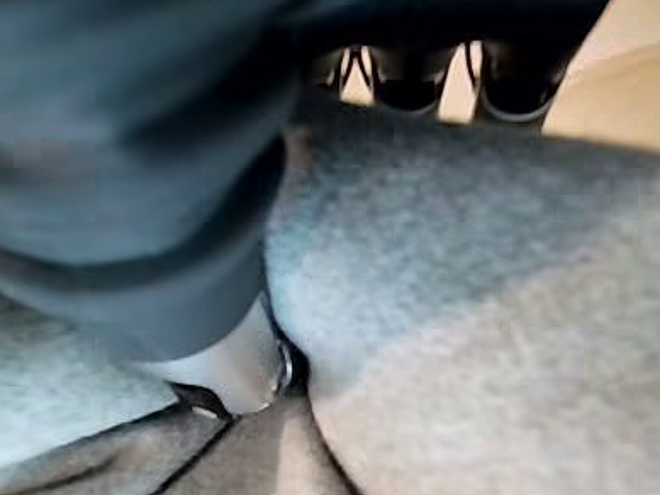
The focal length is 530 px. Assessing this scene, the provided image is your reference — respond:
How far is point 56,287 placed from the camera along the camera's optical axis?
5.9 cm

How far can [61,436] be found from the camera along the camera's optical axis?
0.235 ft

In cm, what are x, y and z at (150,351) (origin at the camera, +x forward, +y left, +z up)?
(7.2, 2.5, -1.5)

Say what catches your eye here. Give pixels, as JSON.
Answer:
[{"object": "cushion", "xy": [533, 406]}]

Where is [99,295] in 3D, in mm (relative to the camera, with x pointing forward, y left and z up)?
(60, 27, -6)

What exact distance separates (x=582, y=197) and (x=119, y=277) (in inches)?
2.36

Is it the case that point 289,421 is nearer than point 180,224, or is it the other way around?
point 180,224

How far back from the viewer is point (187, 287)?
0.07 m

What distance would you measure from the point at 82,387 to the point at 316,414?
40 millimetres

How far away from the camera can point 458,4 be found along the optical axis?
0.259ft

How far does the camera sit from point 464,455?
7.3cm

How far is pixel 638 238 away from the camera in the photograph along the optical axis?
2.80 inches

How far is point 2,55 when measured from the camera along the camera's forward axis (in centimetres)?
4.4

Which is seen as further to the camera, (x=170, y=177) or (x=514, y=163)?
(x=514, y=163)

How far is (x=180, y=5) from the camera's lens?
4.8cm
